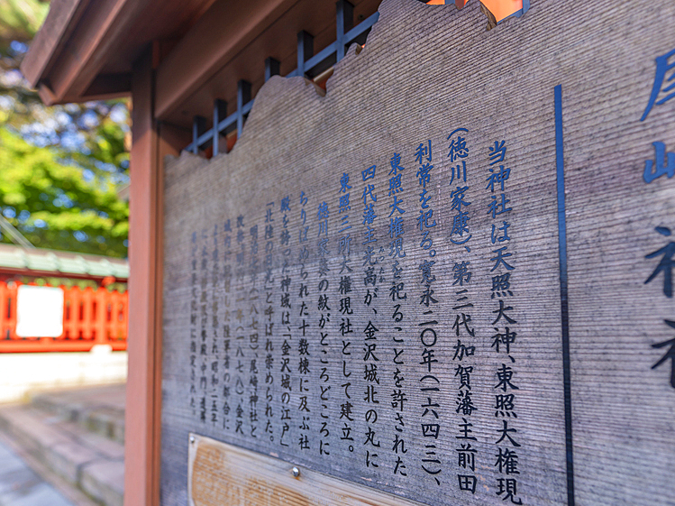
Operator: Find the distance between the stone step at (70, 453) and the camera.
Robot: 3.35 meters
